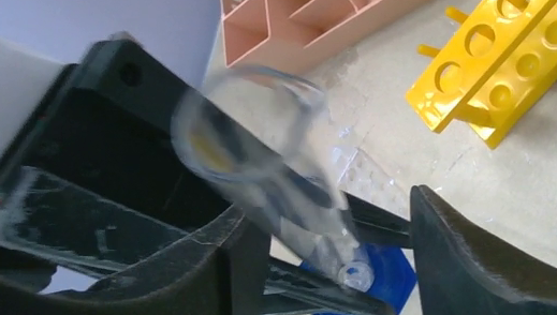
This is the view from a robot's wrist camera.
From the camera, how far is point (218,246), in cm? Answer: 9.5 centimeters
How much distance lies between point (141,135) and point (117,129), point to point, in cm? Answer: 0.7 centimeters
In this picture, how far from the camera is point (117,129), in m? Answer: 0.155 meters
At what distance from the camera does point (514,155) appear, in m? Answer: 0.353 meters
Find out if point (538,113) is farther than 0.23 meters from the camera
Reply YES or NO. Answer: YES
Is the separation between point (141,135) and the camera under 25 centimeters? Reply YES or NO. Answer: YES
